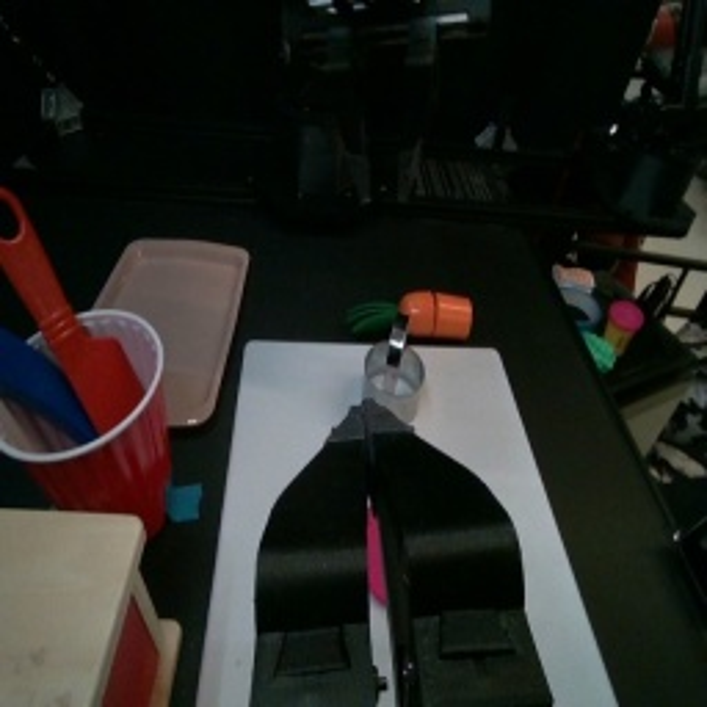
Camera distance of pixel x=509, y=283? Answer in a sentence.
Pixel x=509, y=283 is at a depth of 0.520 metres.
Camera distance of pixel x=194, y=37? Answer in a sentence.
Pixel x=194, y=37 is at a depth of 0.593 metres.
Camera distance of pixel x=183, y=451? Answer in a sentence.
Pixel x=183, y=451 is at a depth of 0.358 metres.
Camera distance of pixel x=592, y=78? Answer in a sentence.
Pixel x=592, y=78 is at a depth of 0.627 metres.
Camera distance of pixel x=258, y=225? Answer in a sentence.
Pixel x=258, y=225 is at a depth of 0.550 metres.
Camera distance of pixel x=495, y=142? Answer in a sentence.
Pixel x=495, y=142 is at a depth of 0.678 metres.
